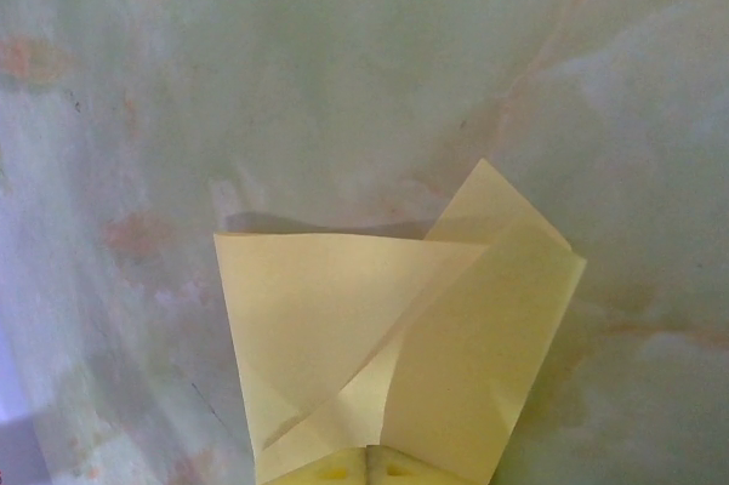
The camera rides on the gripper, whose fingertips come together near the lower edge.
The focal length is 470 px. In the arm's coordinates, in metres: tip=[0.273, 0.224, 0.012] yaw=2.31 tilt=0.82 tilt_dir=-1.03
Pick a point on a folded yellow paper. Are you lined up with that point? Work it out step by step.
Folded yellow paper: at (392, 335)
Spot straight below the gripper: (377, 464)
Offset right in the image ≈ 0.006 m
Offset up in the image ≈ 0.030 m
Image right, in the arm's axes = (cos(yaw), sin(yaw)) = (cos(2.31), sin(2.31)) = (-0.674, 0.739)
Image up, in the arm's axes = (-sin(yaw), cos(yaw)) = (-0.739, -0.674)
Move = offset right * image right + offset up * image up = 0.006 * (-0.674, 0.739) + 0.030 * (-0.739, -0.674) = (-0.026, -0.016) m
New position = tip + move = (0.273, 0.224) + (-0.026, -0.016) = (0.247, 0.208) m
Length of the move = sqrt((-0.026)^2 + (-0.016)^2) = 0.031 m
Lined up (within 0.02 m)? 0.031 >= 0.02, so no
